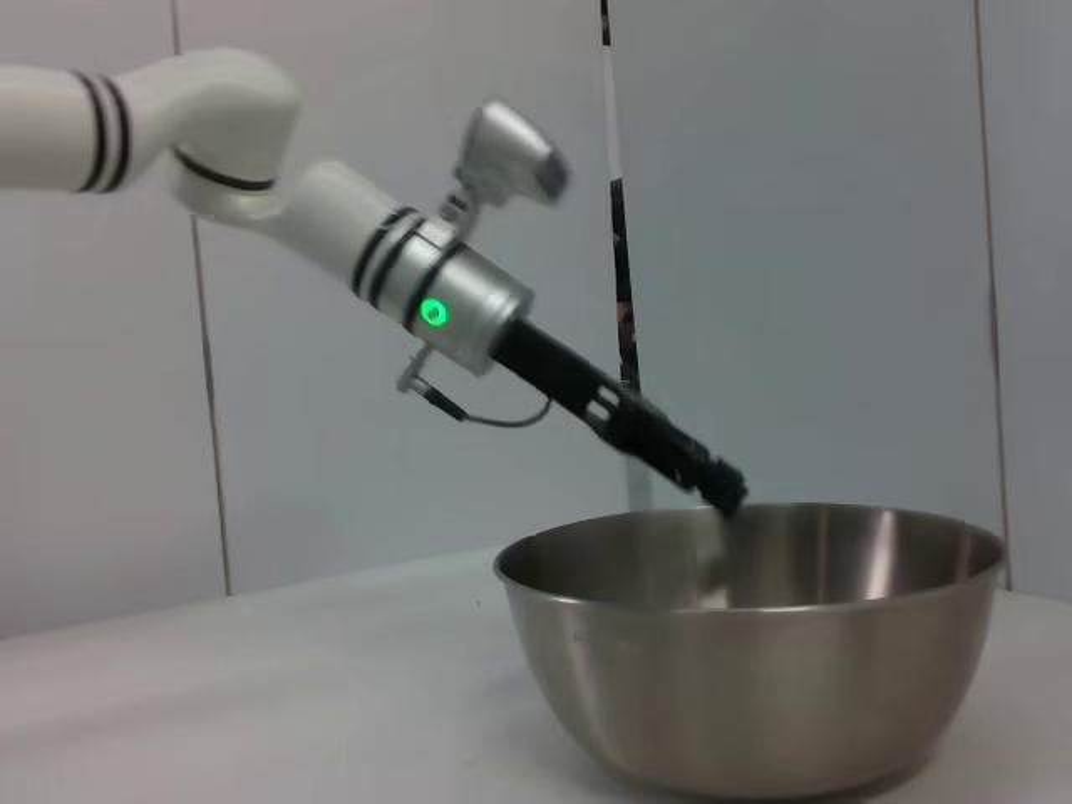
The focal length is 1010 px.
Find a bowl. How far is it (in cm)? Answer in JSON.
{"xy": [776, 652], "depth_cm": 35.4}
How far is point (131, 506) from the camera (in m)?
0.81
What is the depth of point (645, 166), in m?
0.99
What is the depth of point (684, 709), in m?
0.37
